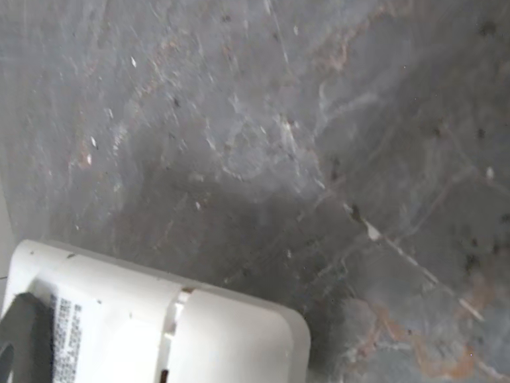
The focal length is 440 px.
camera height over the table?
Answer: Approximately 97 mm.
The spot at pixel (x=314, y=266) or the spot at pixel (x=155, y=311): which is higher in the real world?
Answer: The spot at pixel (x=155, y=311).
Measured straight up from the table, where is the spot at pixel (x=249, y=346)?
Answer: Approximately 33 mm.
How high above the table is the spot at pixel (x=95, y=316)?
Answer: Approximately 52 mm.
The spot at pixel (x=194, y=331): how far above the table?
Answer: Approximately 39 mm.
